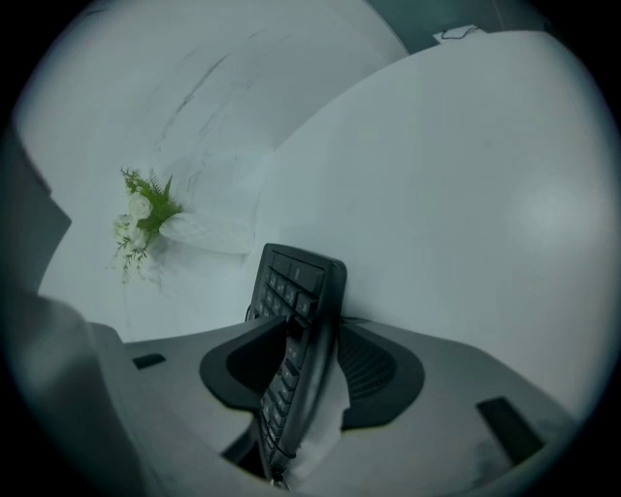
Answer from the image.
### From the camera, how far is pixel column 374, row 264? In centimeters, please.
10.5 centimeters

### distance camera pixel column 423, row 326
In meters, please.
0.069 meters

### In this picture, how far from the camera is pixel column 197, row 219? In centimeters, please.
27.5 centimeters

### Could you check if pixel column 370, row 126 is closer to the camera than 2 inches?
No

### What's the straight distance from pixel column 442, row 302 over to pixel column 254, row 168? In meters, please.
0.483 meters

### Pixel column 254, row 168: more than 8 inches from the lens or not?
Yes

